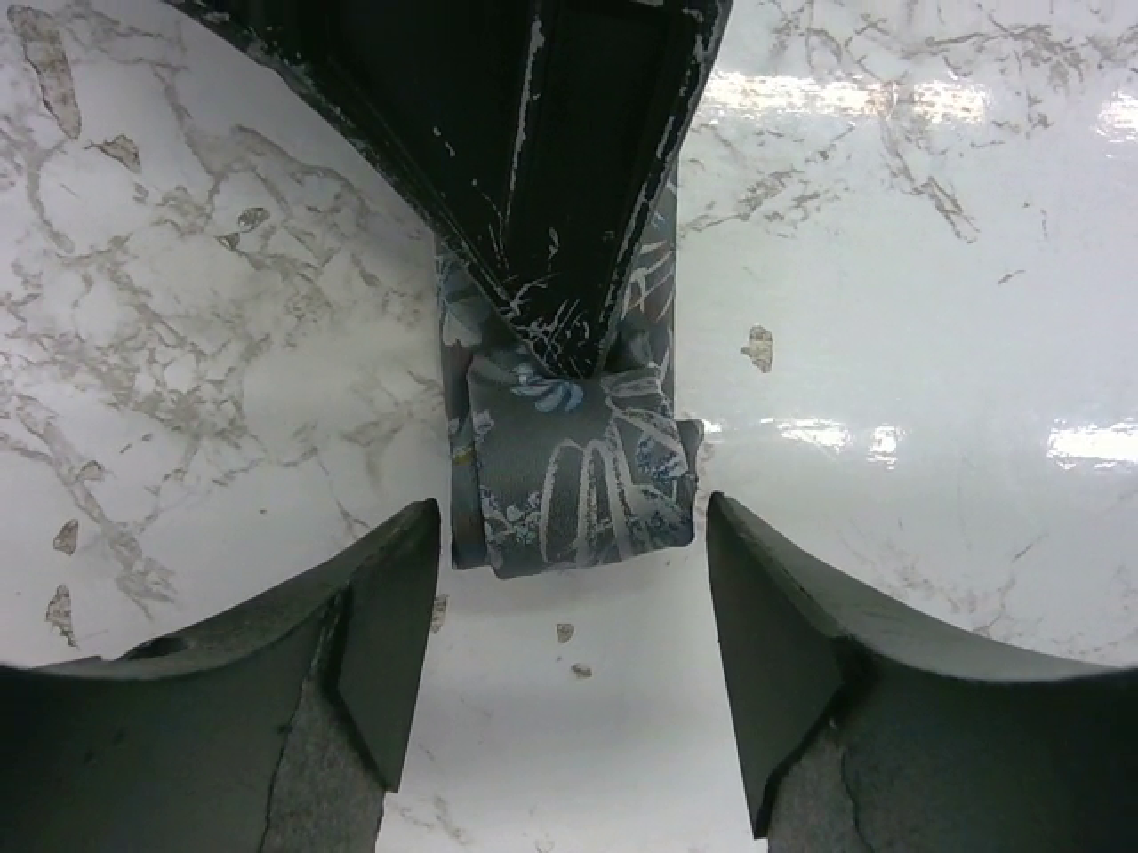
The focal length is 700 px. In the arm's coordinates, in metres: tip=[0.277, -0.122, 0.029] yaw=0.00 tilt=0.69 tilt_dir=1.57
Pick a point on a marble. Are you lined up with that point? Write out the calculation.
Marble: at (907, 359)
Where the gripper would land if lowered vertically: (571, 516)
Gap right in the image ≈ 0.082 m
Gap up in the image ≈ 0.031 m
Image right, in the arm's axes = (cos(yaw), sin(yaw)) = (cos(0.00), sin(0.00)) = (1.000, 0.000)
Image up, in the arm's axes = (-sin(yaw), cos(yaw)) = (0.000, 1.000)
Move = gap right × image right + gap up × image up = 0.082 × (1.000, 0.000) + 0.031 × (0.000, 1.000) = (0.082, 0.031) m
Goal = tip + move = (0.277, -0.122) + (0.082, 0.031) = (0.359, -0.091) m
Distance to move = √(0.082² + 0.031²) = 0.088 m
Lined up (within 0.02 m)? 0.088 ≥ 0.02, so no
